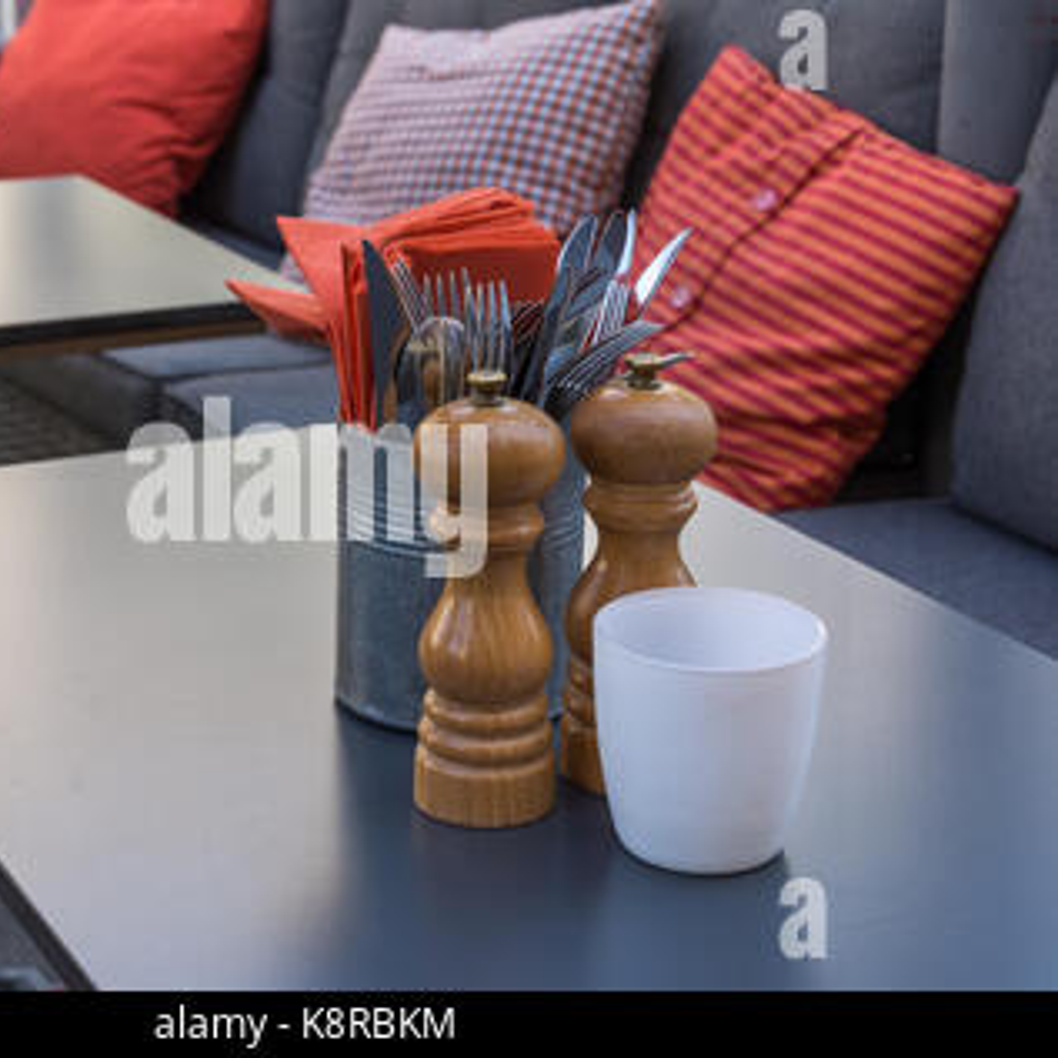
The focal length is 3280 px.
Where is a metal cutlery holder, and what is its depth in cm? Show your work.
Pixel: (405, 582)
Edges: (335, 669), (569, 452)
Span in pixels = √((569 - 335)² + (669 - 452)²) = 319 px
True span ≈ 13.4 cm
Distance from the camera = focal length · true span / span in pixels = 3280 · 13.4 / 319 = 137.8 cm
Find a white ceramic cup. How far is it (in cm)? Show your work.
Pixel: (705, 722)
Edges: (702, 872), (709, 589)
Span in pixels = √((709 - 702)² + (872 - 589)²) = 283 px
True span ≈ 10.9 cm
Distance from the camera = focal length · true span / span in pixels = 3280 · 10.9 / 283 = 126.3 cm
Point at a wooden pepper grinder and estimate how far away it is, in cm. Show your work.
Pixel: (488, 622)
Edges: (482, 826), (495, 372)
Span in pixels = √((495 - 482)² + (826 - 372)²) = 454 px
True span ≈ 18.0 cm
Distance from the camera = focal length · true span / span in pixels = 3280 · 18.0 / 454 = 130.0 cm
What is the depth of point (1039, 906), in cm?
124.7
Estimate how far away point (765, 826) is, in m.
1.269
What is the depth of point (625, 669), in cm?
126.0
